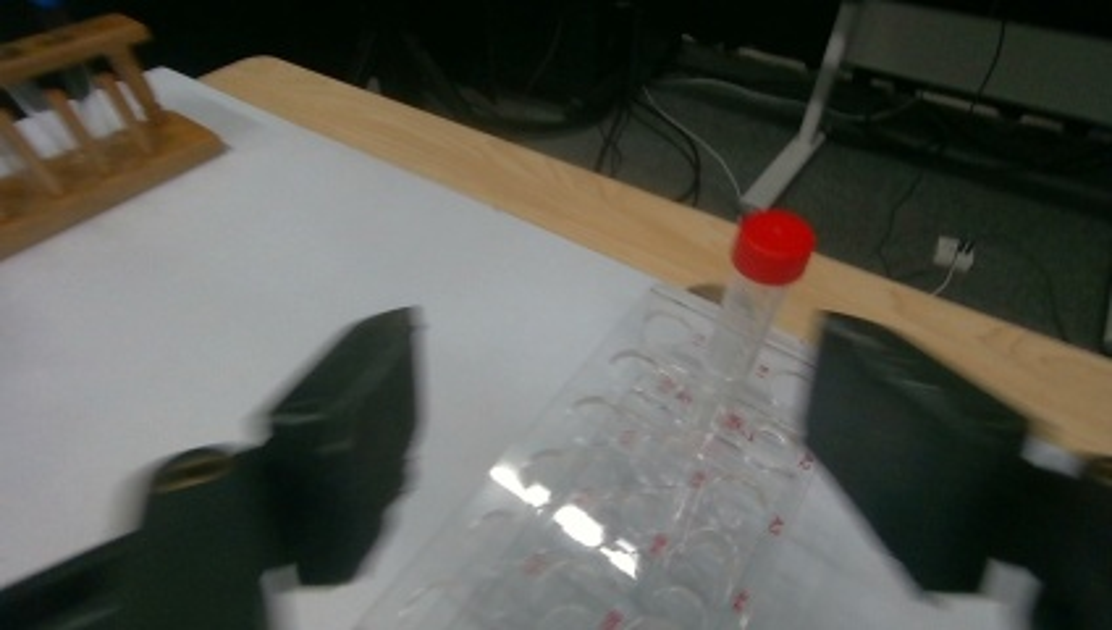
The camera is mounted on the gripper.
which farther the wooden rack vs the red cap - The wooden rack.
the red cap width, estimated - 1.9 cm.
